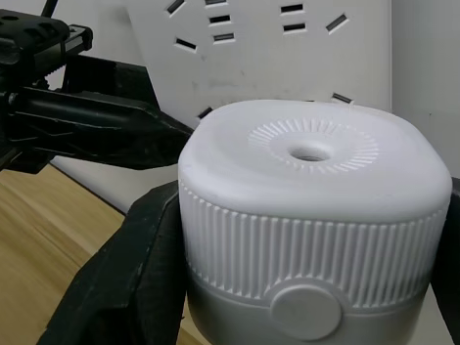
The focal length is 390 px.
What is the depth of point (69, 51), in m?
0.17
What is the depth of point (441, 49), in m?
0.15
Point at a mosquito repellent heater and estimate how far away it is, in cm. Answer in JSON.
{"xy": [314, 197], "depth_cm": 6.6}
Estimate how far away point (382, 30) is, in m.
0.12
